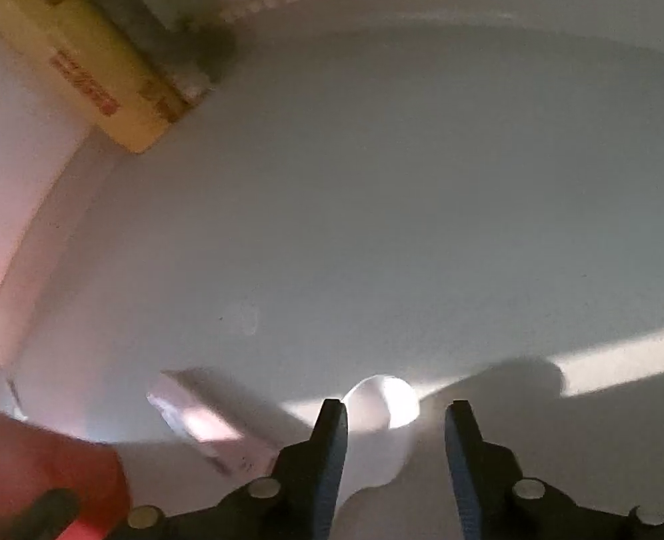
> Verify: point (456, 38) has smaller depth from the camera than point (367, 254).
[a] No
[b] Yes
[a] No
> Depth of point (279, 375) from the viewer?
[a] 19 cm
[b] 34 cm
[a] 19 cm
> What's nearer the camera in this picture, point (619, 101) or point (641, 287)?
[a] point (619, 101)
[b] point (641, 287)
[b] point (641, 287)
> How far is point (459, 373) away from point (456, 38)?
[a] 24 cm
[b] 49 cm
[a] 24 cm
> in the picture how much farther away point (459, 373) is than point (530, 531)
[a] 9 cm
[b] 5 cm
[a] 9 cm
